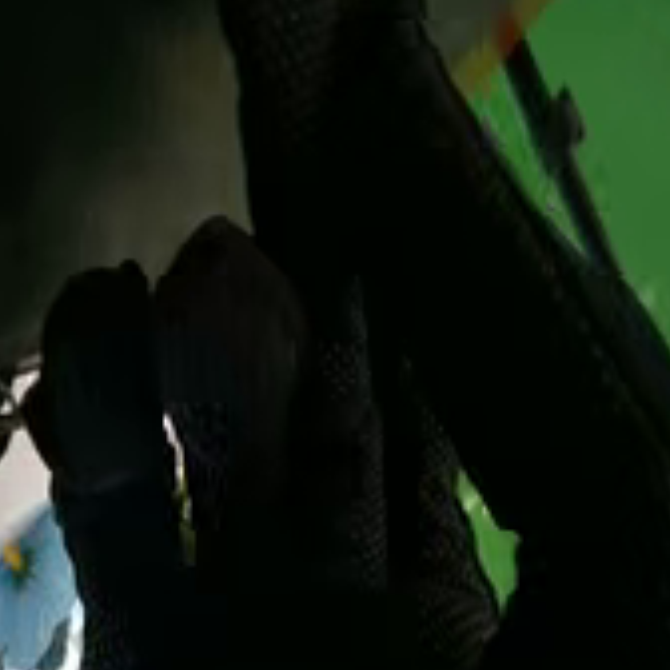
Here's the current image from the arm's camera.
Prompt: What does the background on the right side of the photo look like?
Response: It is a plain, bright green area.

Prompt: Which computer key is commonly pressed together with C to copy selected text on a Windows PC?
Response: The Ctrl key

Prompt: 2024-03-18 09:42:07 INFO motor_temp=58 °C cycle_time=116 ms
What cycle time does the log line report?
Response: 116 ms

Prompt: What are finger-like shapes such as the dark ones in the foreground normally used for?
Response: Gripping and holding things

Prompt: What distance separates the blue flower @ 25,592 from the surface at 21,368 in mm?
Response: Somewhere around 112 millimetres.

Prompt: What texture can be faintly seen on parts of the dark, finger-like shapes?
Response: They have a fine, mesh-like texture of tiny dots.

